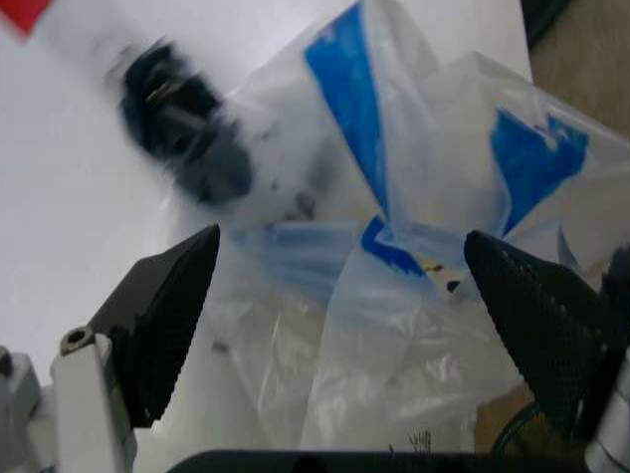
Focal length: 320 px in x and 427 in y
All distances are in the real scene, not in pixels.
Question: How far is the spot at (183, 85) from the spot at (97, 258)?
Answer: 0.108 m.

Question: how far away is the spot at (73, 257) from the camera in this shot
Answer: 0.213 m.

Question: in the picture how much farther away the spot at (172, 425) is than the spot at (166, 134)
Answer: 0.033 m.

Question: Compute the depth of the spot at (89, 108) in camera coordinates.
Answer: 0.207 m.

